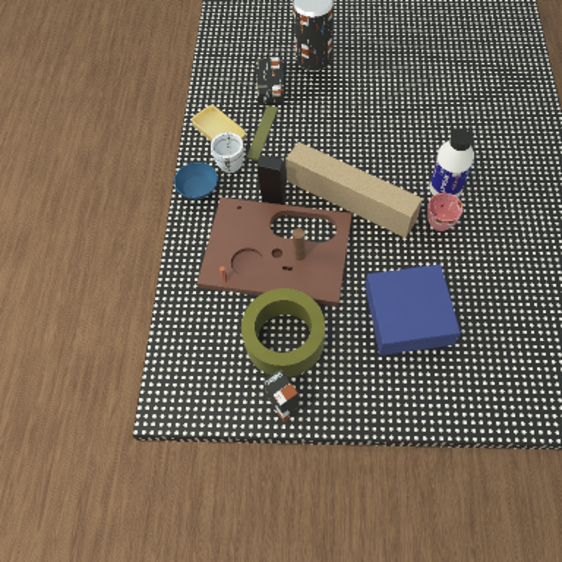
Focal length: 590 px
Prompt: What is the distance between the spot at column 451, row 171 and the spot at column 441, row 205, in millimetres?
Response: 61 mm.

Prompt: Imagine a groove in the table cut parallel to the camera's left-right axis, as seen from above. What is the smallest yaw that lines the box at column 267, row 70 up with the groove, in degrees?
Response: 88 degrees.

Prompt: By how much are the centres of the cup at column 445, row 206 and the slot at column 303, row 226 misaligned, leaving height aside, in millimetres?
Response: 213 mm.

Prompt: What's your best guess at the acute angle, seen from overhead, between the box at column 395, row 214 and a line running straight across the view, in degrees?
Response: 32 degrees.

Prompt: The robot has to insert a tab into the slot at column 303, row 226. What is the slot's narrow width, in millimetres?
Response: 50 mm.

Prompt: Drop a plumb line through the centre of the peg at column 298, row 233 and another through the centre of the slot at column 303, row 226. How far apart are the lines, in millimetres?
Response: 52 mm.

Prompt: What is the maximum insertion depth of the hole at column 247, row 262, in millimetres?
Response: 9 mm.

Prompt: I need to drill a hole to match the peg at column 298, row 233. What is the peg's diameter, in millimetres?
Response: 17 mm.

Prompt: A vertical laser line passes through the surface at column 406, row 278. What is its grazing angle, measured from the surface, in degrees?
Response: 90 degrees.

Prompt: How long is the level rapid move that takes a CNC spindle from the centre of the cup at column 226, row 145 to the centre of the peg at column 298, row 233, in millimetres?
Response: 216 mm.

